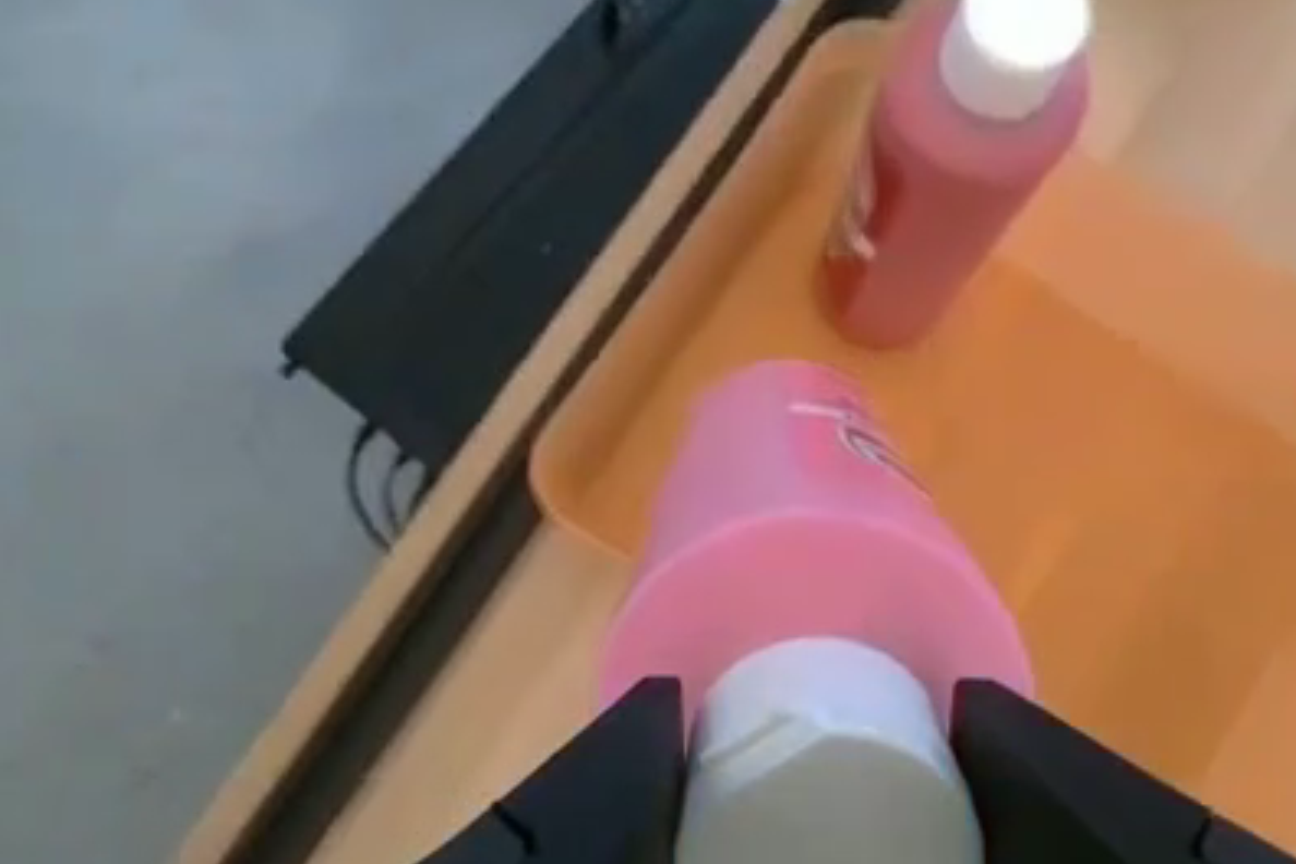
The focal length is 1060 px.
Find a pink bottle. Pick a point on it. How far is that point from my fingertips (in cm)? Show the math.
Where the fingertips would meet: pixel (811, 726), depth ≈ 11.0 cm
Pink bottle: pixel (983, 93), depth ≈ 23.8 cm
Ahead = object depth - fingertip depth = 23.8 - 11.0 = 12.8 cm
Right of the fingertips ≈ 5.1 cm
Down from the fingertips ≈ -12.0 cm
Distance = sqrt(ahead^2 + right^2 + down^2) = sqrt(12.8^2 + 5.1^2 + (-12.0)^2) = 18.3 cm
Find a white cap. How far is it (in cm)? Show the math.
Location: (829, 829)
Opposite edges: (685, 816), (973, 816)
Size in pixels = 973 - 685 = 288 px
True size ≈ 2.4 cm
Depth = focal length * true size / size in pixels = 1060 * 2.4 / 288 = 8.8 cm
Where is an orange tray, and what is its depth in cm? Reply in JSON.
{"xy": [1215, 476], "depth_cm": 38.0}
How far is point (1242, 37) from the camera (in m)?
0.403
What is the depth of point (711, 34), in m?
0.793
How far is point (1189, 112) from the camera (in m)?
0.398
